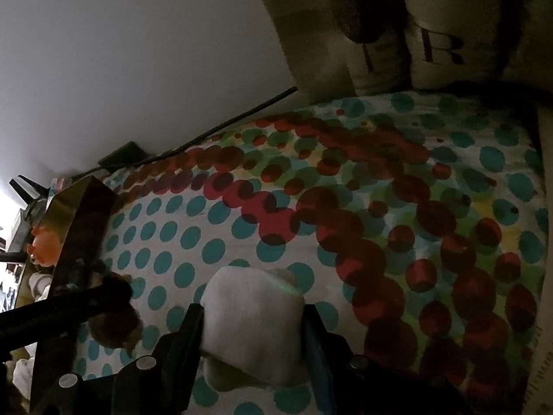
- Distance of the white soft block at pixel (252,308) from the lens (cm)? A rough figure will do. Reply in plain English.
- That's 11 cm.
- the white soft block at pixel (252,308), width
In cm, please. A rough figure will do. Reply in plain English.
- roughly 4 cm
